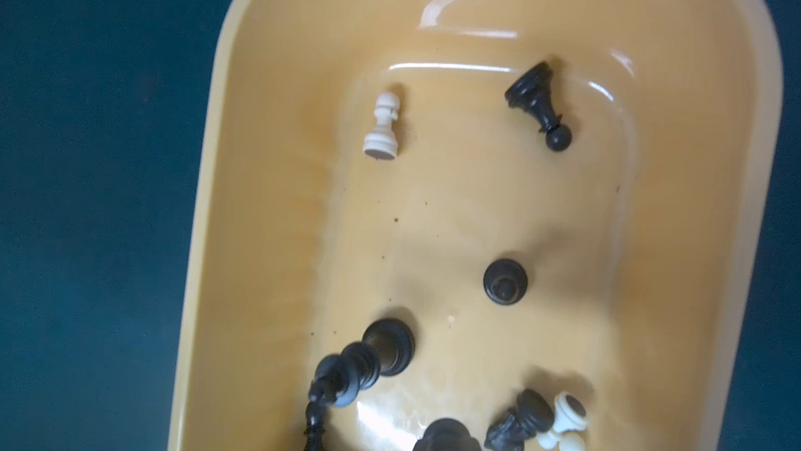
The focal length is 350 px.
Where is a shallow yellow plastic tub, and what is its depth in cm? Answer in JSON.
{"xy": [333, 238], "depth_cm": 17.7}
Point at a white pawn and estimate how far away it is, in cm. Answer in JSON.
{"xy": [378, 142], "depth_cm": 16.0}
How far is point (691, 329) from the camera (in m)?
0.103
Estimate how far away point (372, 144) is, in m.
0.160
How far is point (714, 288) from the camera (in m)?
0.096
